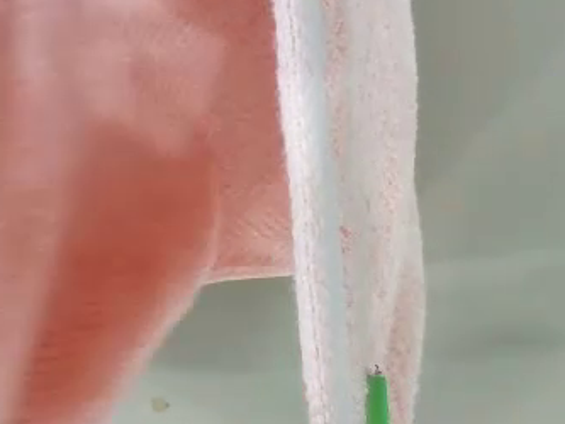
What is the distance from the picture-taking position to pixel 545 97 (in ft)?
1.448

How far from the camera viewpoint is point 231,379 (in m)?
0.559

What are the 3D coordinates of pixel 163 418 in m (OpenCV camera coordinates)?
(-0.123, 0.205, 0.588)

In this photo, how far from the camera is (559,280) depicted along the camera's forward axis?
0.462m

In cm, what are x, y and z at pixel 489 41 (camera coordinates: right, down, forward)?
(15.8, -13.4, 44.7)

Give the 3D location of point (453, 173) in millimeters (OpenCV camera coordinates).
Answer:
(134, -31, 472)

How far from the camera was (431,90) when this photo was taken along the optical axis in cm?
46.5

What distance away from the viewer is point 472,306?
48.6 cm

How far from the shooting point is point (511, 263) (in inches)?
18.53

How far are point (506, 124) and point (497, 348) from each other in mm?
187

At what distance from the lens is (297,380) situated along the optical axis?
21.31 inches

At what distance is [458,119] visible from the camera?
0.464 meters

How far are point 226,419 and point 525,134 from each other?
1.233 feet

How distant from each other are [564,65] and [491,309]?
0.208m

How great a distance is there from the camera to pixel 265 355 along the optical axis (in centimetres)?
54.4
